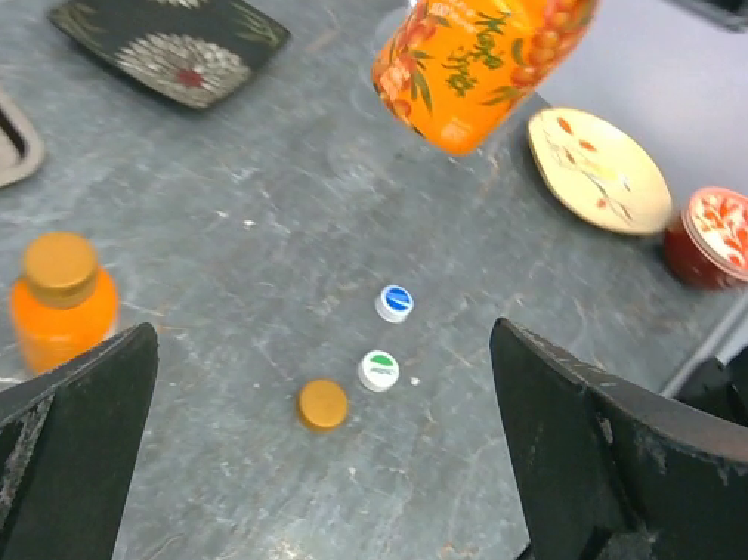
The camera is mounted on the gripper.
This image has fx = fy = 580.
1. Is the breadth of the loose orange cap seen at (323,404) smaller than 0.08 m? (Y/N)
Y
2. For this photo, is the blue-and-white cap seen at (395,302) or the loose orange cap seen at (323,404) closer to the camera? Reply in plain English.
Between the blue-and-white cap seen at (395,302) and the loose orange cap seen at (323,404), the one that comes first in depth is the loose orange cap.
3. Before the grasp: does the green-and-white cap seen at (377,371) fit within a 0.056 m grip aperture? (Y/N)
Y
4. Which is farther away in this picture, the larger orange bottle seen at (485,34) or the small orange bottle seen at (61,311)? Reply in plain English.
Comparing the larger orange bottle seen at (485,34) with the small orange bottle seen at (61,311), the object at greater depth is the small orange bottle.
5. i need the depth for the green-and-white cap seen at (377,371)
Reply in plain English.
The depth of the green-and-white cap seen at (377,371) is 0.472 m.
